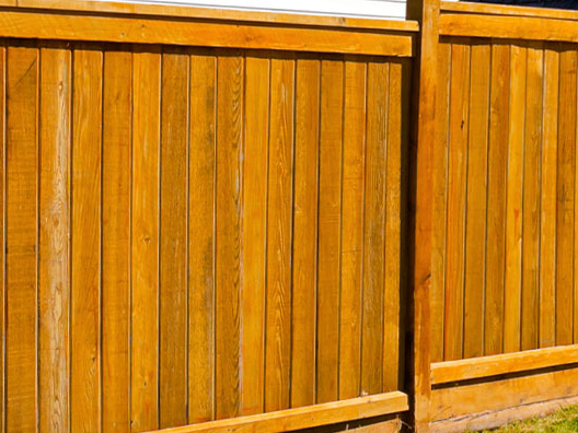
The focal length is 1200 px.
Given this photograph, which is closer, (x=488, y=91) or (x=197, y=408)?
(x=197, y=408)

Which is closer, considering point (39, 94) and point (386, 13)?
point (39, 94)

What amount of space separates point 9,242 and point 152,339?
0.76m

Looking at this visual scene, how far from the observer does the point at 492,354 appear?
21.0 ft

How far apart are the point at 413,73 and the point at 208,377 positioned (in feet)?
6.04

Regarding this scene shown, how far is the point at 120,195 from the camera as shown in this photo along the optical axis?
499cm

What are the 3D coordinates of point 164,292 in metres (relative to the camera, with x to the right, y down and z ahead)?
(-0.53, 0.32, 5.12)

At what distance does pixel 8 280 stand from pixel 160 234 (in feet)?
2.28

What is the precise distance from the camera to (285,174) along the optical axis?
5.49 metres

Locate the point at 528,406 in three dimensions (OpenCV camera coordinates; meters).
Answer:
(1.32, 1.05, 6.59)

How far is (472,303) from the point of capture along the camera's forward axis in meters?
6.30

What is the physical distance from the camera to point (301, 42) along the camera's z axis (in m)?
5.50

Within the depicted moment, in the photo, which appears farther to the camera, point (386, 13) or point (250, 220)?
point (386, 13)

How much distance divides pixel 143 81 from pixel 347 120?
1.11m

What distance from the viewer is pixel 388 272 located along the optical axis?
5892 millimetres

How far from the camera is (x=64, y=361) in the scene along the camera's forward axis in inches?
191

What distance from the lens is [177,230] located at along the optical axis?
5155 millimetres

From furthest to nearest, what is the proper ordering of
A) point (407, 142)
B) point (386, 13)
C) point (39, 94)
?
point (386, 13), point (407, 142), point (39, 94)

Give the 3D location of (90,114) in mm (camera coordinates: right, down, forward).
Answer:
(-800, -412, 4899)

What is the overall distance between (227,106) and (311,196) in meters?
0.62

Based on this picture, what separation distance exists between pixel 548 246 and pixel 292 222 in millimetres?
1824

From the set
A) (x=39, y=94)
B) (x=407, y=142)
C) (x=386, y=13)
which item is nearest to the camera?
(x=39, y=94)

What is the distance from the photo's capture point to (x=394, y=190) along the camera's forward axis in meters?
5.90
